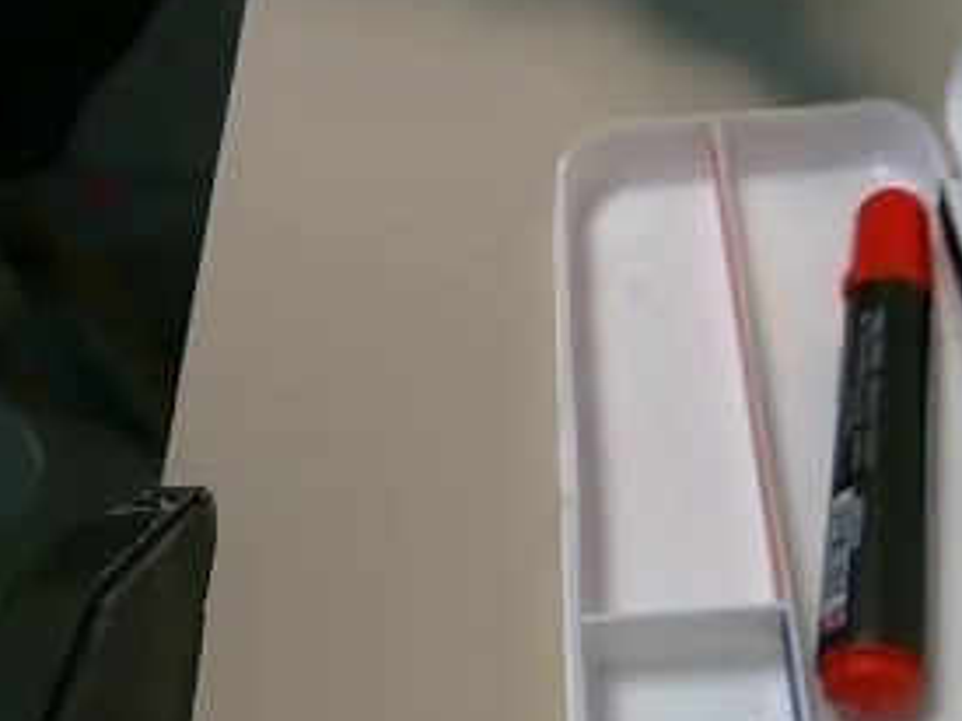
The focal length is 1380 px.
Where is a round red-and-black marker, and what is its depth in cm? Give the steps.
Position in the image: (869, 659)
Edge pixels: (837, 454), (925, 455)
Apparent size = sqrt((925 - 837)**2 + (455 - 454)**2) = 88 px
True size ~ 1.6 cm
Distance from the camera = focal length * true size / apparent size = 1380 * 1.6 / 88 = 25.1 cm
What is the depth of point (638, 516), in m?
0.269
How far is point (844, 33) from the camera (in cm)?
36.1
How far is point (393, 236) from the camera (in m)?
0.332
